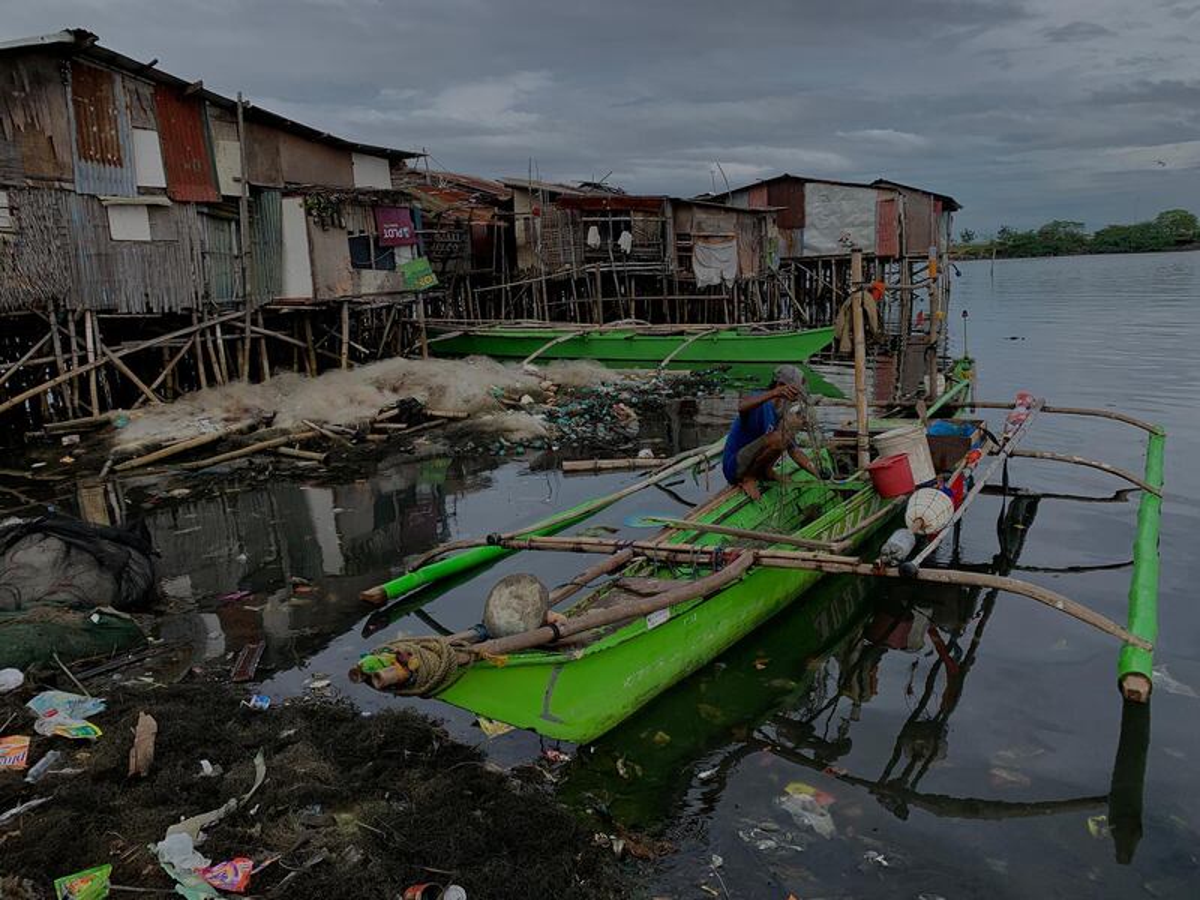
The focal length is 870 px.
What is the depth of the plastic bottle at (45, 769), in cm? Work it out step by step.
Opposite edges: (26, 782), (59, 751)
Actual span ≈ 23.5 cm
Apparent span = √((59 - 26)² + (782 - 751)²) = 45 px
Depth = focal length · actual span / apparent span = 870 · 23.5 / 45 = 454.3 cm
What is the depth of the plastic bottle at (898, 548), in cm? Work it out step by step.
Opposite edges: (909, 530), (884, 563)
Actual span ≈ 30.1 cm
Apparent span = √((909 - 884)² + (563 - 530)²) = 41 px
Depth = focal length · actual span / apparent span = 870 · 30.1 / 41 = 638.7 cm
